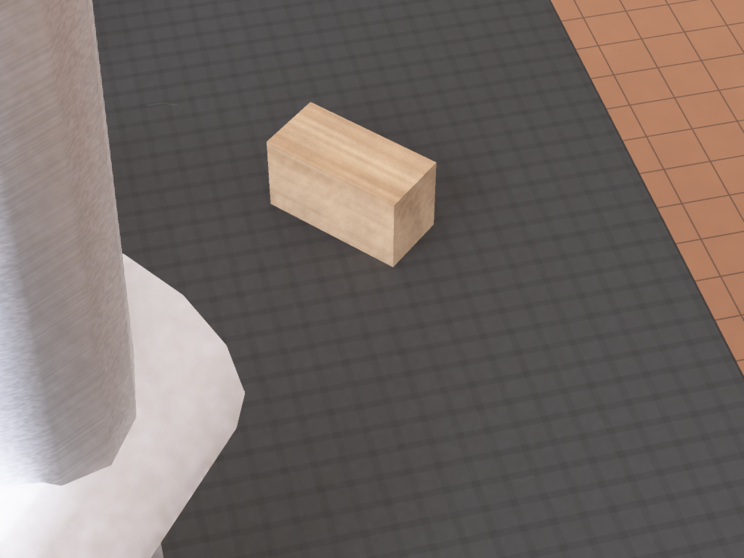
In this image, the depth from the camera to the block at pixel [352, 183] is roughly six hundred one millimetres.
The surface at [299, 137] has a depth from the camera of six hundred eighteen millimetres.
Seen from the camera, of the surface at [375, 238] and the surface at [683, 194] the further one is the surface at [683, 194].
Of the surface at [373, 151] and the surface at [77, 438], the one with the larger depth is the surface at [373, 151].
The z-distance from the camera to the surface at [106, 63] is seven hundred one millimetres.
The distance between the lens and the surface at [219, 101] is six hundred eighty-four millimetres.
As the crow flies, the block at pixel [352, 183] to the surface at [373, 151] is twenty millimetres.
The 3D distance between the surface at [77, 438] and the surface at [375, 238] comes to two hundred ninety-six millimetres.
